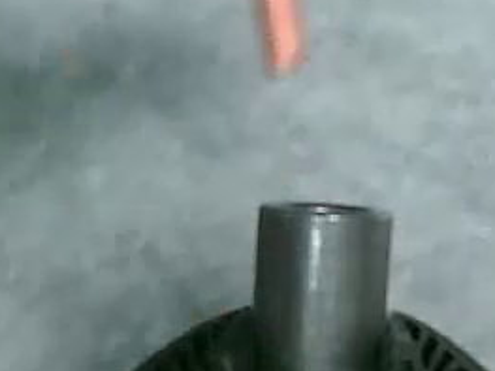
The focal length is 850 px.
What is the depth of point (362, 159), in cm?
32.8
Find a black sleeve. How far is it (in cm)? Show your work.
Location: (320, 326)
Edges: (255, 337), (388, 348)
Apparent span = √((388 - 255)² + (348 - 337)²) = 133 px
Real span ≈ 1.9 cm
Depth = focal length × real span / apparent span = 850 × 1.9 / 133 = 12.1 cm
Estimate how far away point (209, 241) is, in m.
0.282
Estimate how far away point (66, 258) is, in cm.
26.7
